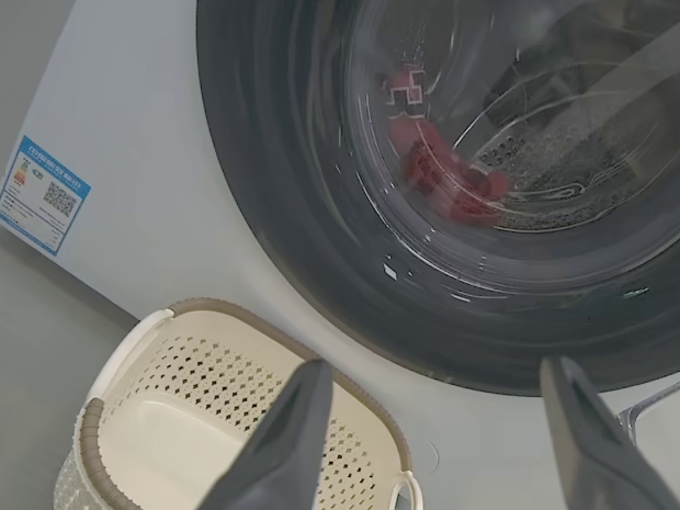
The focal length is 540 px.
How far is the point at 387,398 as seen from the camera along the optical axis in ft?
1.72

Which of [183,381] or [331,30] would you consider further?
[183,381]

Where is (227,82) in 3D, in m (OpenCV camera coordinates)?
(-0.073, -0.115, 0.390)

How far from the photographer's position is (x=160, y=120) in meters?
0.45

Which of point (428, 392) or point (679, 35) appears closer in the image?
point (679, 35)

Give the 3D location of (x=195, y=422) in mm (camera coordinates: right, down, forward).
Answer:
(-147, 174, 565)

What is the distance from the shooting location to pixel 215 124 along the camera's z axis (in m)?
0.40

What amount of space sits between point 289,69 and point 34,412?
367 mm

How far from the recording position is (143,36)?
0.42m

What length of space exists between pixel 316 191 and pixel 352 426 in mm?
246

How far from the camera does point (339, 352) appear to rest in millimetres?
512

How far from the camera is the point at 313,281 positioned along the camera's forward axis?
1.464 feet

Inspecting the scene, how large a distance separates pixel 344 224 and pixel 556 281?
19.1 cm

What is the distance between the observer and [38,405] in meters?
0.50

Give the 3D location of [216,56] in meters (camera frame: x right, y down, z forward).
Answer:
(-0.078, -0.129, 0.383)

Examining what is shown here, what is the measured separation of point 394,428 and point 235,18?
37.9 cm

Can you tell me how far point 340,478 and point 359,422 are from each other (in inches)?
2.60

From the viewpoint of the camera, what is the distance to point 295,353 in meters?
0.52

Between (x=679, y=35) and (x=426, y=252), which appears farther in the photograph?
(x=426, y=252)

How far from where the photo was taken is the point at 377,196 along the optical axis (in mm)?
469

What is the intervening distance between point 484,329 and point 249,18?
0.30 metres
